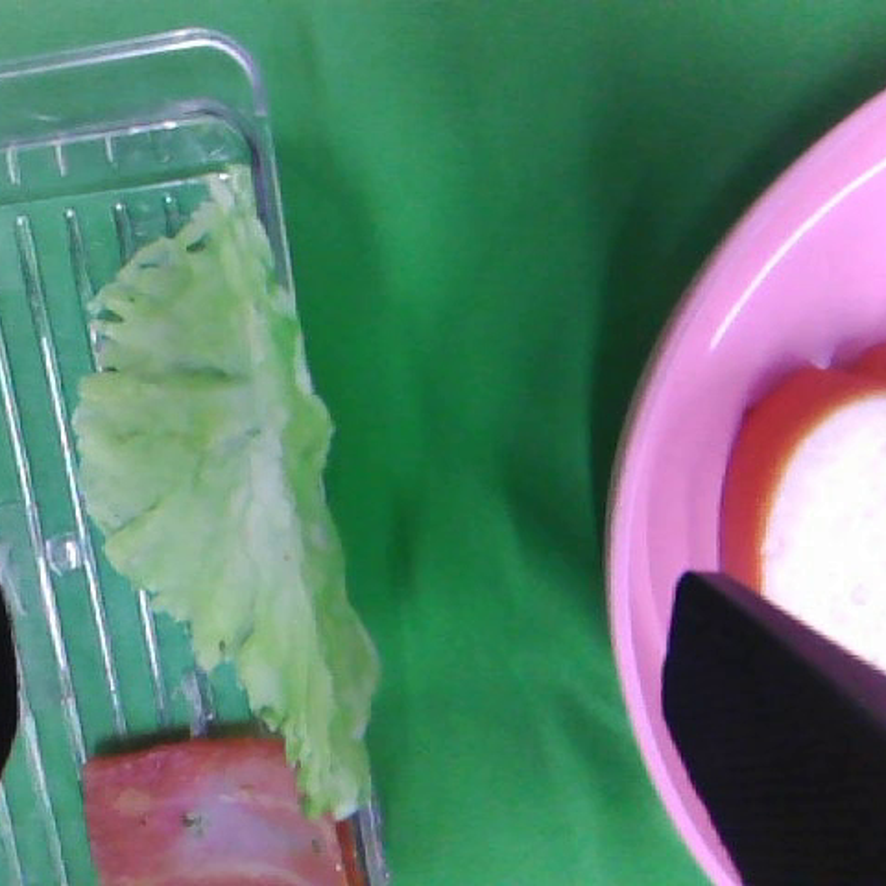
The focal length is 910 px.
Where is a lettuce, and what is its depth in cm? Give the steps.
Location: (203, 429)
Opposite edges: (141, 249), (318, 813)
Size in pixels = √((318 − 141)² + (813 − 249)²) = 591 px
Physical size ≈ 11.7 cm
Distance from the camera = focal length × physical size / size in pixels = 910 × 11.7 / 591 = 18.0 cm
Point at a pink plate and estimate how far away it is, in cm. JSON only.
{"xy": [824, 272], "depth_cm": 18.6}
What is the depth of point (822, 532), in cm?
17.9
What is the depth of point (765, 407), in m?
0.189
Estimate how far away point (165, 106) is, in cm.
19.4
